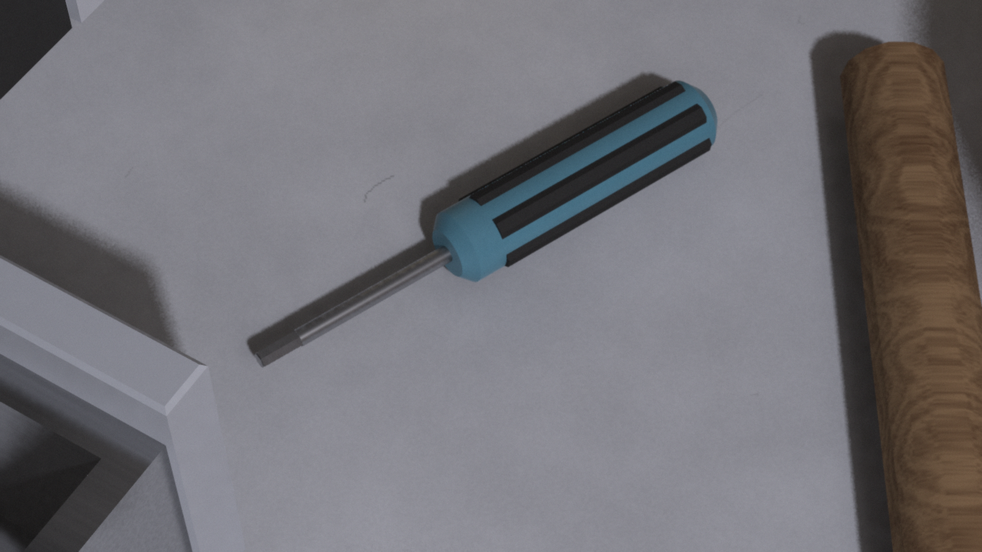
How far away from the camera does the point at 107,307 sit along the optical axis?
0.44m

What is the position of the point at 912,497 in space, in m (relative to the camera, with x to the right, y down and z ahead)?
(0.084, 0.044, 0.390)

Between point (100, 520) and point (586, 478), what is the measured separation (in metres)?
0.12

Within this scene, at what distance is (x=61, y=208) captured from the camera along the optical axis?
45.9cm

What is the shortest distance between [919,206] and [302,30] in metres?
0.16

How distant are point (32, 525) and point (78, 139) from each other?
0.381 ft

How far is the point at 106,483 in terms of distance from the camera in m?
0.34

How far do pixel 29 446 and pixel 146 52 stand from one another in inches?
6.18

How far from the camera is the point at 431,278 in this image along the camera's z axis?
1.469 feet

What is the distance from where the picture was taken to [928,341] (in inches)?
16.04

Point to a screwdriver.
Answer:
(544, 197)

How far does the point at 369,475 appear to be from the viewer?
1.369ft

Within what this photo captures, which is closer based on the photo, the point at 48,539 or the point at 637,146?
the point at 48,539

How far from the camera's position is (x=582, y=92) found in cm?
48.1

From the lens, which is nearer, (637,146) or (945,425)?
(945,425)

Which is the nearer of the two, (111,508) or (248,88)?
(111,508)

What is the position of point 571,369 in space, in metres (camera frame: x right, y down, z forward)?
(0.018, 0.021, 0.433)

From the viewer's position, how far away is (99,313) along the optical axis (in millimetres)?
346
